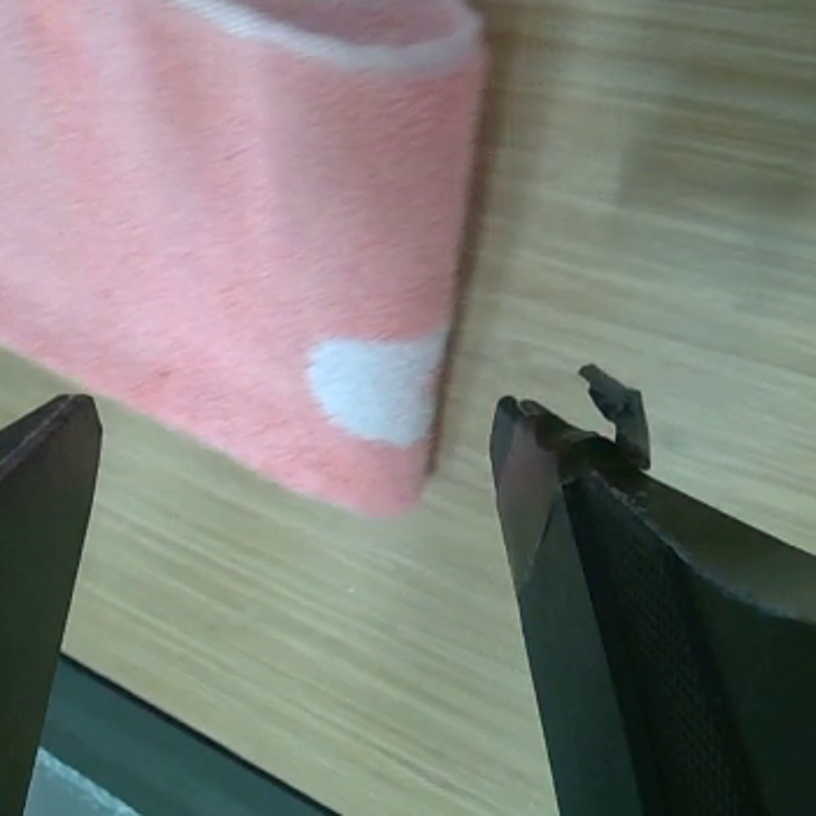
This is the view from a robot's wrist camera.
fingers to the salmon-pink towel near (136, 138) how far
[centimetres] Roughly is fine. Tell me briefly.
I'd put it at 8 cm.
